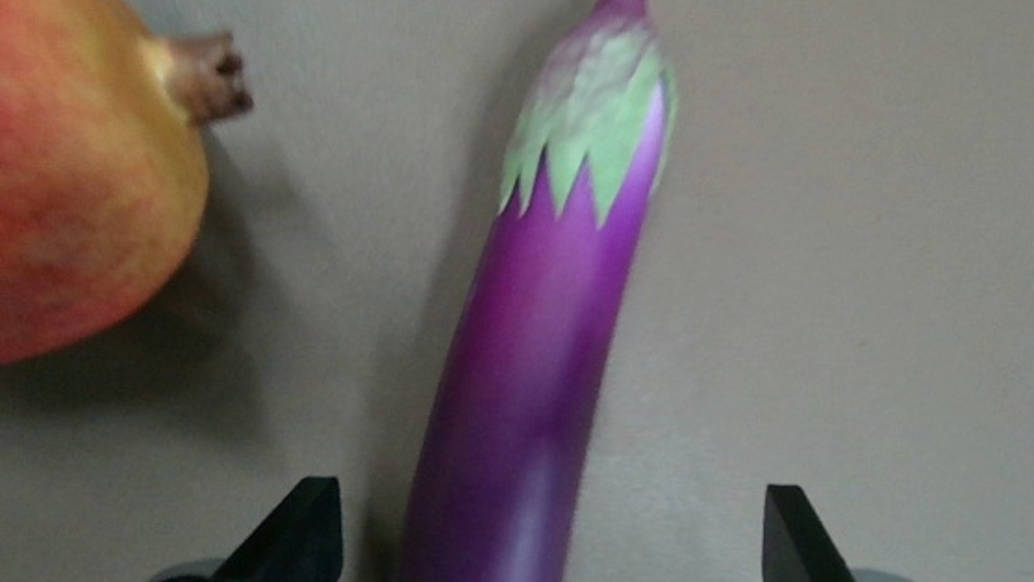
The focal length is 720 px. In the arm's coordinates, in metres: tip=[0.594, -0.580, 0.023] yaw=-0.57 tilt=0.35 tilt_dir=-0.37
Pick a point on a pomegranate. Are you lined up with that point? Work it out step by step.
Pomegranate: at (108, 99)
Spot straight below the gripper: (553, 526)
Error right in the picture ≈ -0.078 m
Error up in the picture ≈ 0.089 m
Picture right, in the arm's axes = (cos(yaw), sin(yaw)) = (cos(-0.57), sin(-0.57)) = (0.842, -0.540)
Picture up, in the arm's axes = (-sin(yaw), cos(yaw)) = (0.540, 0.842)
Move = error right × picture right + error up × picture up = -0.078 × (0.842, -0.540) + 0.089 × (0.540, 0.842) = (-0.018, 0.117) m
Goal = tip + move = (0.594, -0.580) + (-0.018, 0.117) = (0.576, -0.463) m
Distance to move = √((-0.018)² + 0.117²) = 0.118 m
Lined up (within 0.02 m)? 0.118 ≥ 0.02, so no
